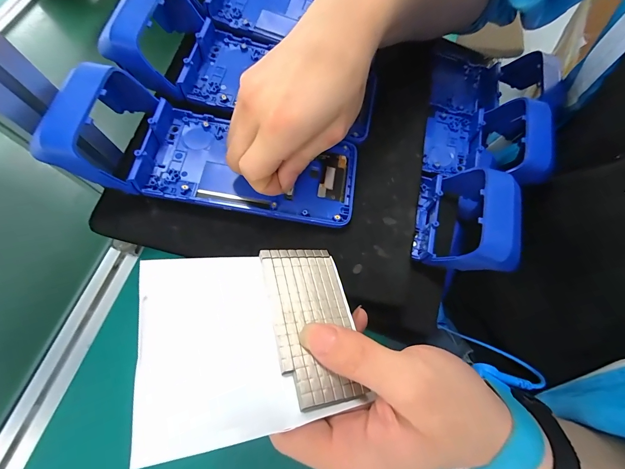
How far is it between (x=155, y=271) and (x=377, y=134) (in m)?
0.213

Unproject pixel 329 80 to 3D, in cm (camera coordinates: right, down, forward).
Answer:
(1.0, -9.3, 18.2)

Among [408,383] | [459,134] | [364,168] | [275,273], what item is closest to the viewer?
[408,383]

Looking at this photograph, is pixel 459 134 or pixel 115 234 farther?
pixel 459 134

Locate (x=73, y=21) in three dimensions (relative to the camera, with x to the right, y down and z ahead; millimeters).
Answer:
(-433, -385, 546)

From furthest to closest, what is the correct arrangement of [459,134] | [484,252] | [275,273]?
1. [459,134]
2. [484,252]
3. [275,273]

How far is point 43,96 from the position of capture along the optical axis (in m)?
0.212

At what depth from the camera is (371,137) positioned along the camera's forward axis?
27.1 cm

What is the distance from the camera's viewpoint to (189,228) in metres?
0.230

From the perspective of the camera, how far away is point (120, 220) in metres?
0.230

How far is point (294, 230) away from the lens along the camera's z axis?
23.9 centimetres

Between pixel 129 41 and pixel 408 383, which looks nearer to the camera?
pixel 408 383

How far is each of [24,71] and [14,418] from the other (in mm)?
327

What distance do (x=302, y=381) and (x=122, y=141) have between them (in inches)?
10.26

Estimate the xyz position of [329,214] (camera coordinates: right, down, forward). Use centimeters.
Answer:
(1.4, -1.6, 23.8)

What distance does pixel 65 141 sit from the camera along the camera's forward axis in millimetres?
194

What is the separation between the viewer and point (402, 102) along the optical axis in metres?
0.294

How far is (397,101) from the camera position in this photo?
291 millimetres

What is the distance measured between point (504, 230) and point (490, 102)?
7.16 inches

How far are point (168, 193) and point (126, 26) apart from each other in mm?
128

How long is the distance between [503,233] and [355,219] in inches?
4.25

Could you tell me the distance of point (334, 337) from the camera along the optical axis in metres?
0.159

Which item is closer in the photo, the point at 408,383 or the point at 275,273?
the point at 408,383
